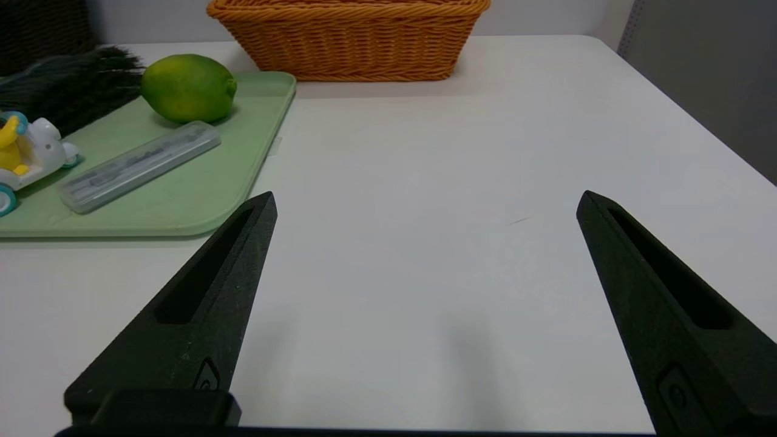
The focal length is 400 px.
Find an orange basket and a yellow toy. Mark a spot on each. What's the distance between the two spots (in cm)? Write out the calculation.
Orange basket: pixel (349, 39), depth ≈ 41.2 cm
Yellow toy: pixel (24, 155), depth ≈ 29.3 cm
Gap across the image ≈ 27.1 cm
Depth gap = 41.2 − 29.3 = 11.9 cm
Straight-line distance = √(gap across the image² + depth gap²) = √(27.1² + 11.9²) = 29.6 cm
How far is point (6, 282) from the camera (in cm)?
24.0
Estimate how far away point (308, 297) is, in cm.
22.9
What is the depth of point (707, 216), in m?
0.274
